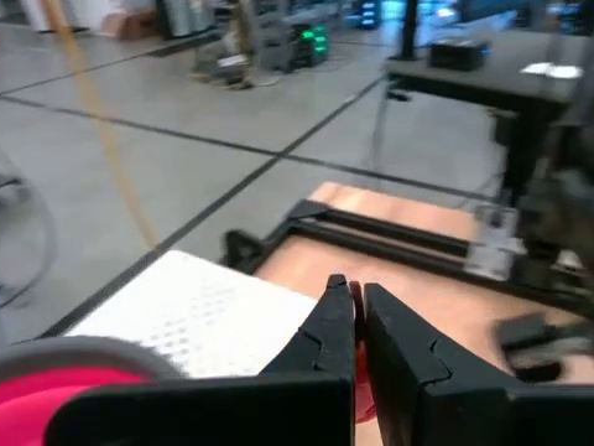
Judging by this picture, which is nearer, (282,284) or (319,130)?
(282,284)

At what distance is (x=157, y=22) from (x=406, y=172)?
14.822ft

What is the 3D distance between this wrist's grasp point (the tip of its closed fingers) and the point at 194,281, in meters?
0.301

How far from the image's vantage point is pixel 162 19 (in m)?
5.307

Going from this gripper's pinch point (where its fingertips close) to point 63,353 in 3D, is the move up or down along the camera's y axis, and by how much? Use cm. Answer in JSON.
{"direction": "down", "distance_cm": 5.3}

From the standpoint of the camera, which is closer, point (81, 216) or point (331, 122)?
point (81, 216)

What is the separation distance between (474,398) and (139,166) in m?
3.050

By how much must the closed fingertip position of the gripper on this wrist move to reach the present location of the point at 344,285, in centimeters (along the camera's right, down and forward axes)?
(-0.4, -0.4, -0.6)

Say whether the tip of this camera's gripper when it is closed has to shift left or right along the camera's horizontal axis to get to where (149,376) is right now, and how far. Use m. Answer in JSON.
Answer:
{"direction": "left", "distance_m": 0.096}

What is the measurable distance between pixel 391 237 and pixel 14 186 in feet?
9.446

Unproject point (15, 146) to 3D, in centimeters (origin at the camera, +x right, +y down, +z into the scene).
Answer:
(-219.6, -59.5, 324.7)

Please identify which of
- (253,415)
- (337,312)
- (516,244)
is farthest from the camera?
(516,244)

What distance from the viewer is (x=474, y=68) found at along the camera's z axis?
898mm

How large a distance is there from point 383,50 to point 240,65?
6.307 ft

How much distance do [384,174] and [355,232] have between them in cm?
197.4

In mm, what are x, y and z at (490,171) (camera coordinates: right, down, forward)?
(1242, -330, 2494)

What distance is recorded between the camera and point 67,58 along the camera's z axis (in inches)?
205.48

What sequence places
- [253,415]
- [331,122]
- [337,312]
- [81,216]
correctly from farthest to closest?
1. [331,122]
2. [81,216]
3. [337,312]
4. [253,415]

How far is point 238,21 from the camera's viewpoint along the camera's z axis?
443.7cm

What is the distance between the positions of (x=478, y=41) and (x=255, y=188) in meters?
1.739

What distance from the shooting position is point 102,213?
2.370m

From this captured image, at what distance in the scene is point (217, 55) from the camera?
469.7 cm

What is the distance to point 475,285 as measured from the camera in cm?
54.2

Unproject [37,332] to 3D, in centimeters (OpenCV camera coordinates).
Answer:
(-104.1, 44.1, 165.9)

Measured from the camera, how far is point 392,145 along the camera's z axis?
2.874 metres

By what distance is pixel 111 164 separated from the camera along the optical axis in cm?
288.8

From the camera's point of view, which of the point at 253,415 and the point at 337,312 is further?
the point at 337,312
